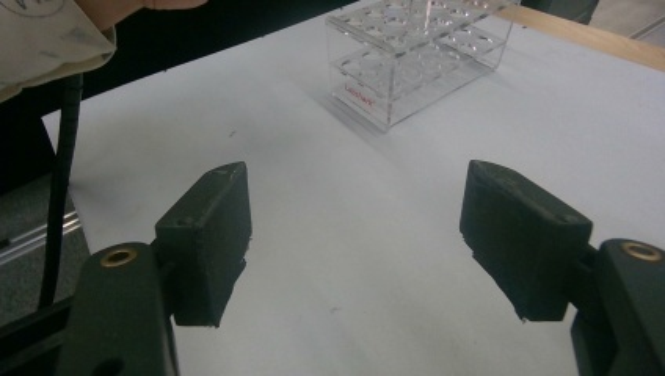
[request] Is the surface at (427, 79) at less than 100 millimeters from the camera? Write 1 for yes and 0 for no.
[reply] 0
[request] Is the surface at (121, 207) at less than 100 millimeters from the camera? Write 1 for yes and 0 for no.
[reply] 0
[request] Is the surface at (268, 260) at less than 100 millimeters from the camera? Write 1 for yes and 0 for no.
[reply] 0
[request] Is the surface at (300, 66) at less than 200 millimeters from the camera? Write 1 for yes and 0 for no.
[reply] 0
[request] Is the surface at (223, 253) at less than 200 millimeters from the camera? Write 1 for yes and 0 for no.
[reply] 1
